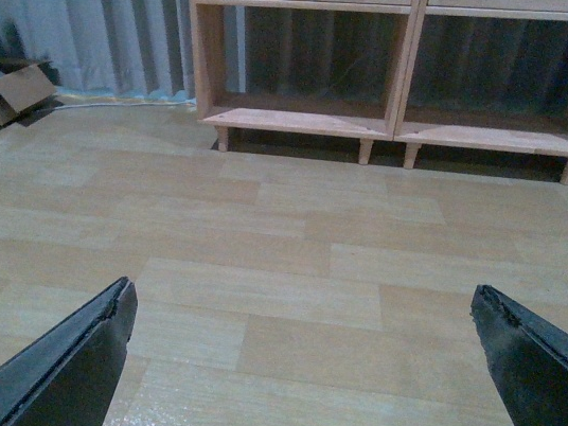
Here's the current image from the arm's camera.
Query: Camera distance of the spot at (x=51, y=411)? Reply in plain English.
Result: The spot at (x=51, y=411) sits about 68 mm away.
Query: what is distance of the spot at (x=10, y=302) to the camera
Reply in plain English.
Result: It's 782 mm away.
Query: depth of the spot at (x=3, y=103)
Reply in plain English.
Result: Somewhere near 1452 mm.
